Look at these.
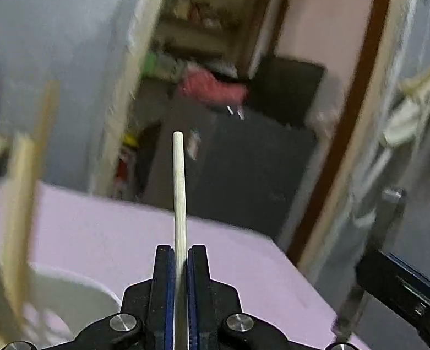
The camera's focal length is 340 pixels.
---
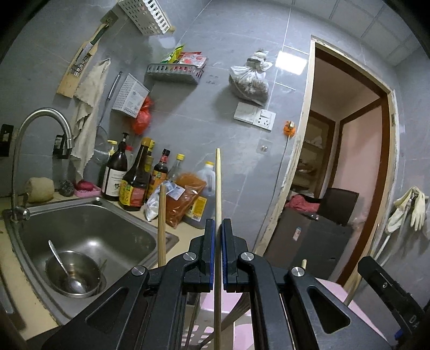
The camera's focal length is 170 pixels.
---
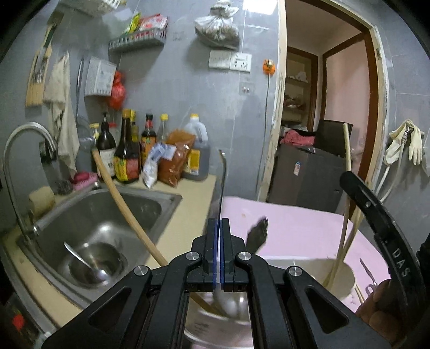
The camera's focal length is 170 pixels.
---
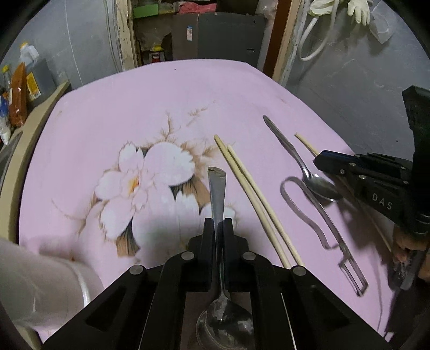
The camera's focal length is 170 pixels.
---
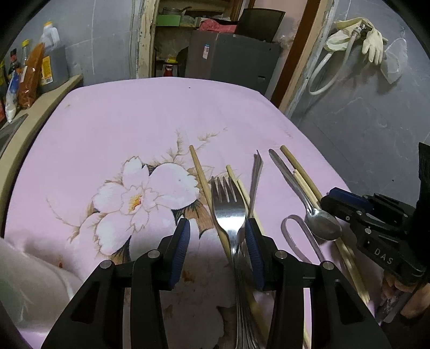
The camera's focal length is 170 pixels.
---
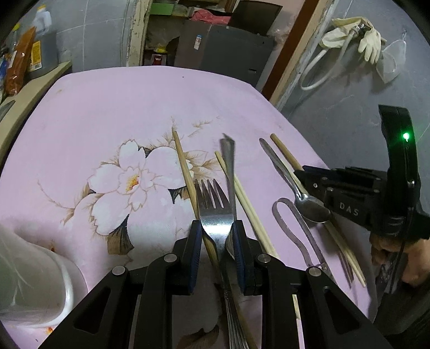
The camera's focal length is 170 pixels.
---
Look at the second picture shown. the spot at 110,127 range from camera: 564 mm
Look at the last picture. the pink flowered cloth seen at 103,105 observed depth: 184 mm
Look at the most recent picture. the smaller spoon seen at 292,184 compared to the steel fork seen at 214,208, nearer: the steel fork
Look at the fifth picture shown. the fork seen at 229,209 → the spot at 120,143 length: 140 mm
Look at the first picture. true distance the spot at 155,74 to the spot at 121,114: 1267 mm
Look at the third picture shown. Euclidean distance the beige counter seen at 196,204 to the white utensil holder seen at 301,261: 364 mm
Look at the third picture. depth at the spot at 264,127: 642 mm
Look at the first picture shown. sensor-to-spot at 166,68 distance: 1910 mm
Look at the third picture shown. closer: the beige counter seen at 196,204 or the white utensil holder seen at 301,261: the white utensil holder
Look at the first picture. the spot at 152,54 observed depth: 1828 mm
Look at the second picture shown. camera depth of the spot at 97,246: 434 mm
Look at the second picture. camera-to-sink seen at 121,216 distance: 474 mm
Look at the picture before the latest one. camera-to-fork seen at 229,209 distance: 137 mm
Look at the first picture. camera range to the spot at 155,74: 1888 mm
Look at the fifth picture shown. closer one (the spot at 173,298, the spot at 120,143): the spot at 173,298
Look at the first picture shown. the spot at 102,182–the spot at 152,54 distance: 1292 mm
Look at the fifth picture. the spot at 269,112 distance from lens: 288 mm
